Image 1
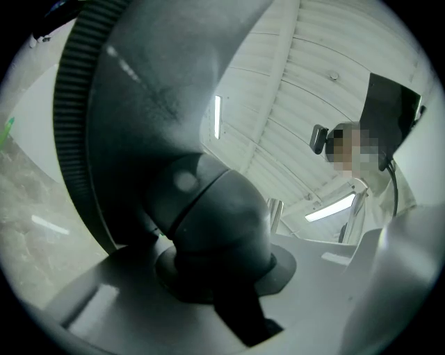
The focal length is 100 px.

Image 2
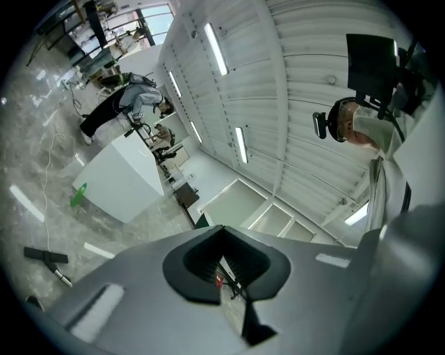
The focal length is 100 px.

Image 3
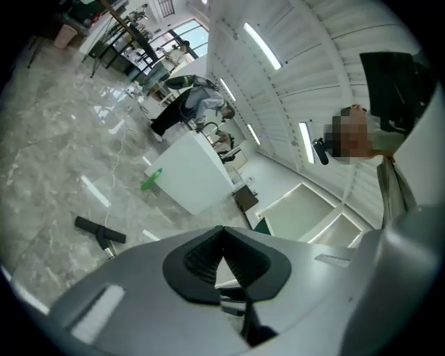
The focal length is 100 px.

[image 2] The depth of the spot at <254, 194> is 3.55 m.
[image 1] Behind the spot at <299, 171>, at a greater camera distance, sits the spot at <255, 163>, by 0.90 m.
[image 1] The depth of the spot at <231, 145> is 3.02 m.
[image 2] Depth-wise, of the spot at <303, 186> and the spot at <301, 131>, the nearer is the spot at <301, 131>.
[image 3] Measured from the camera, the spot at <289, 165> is 3.70 m away.
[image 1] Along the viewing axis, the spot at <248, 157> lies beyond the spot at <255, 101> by 0.83 m.
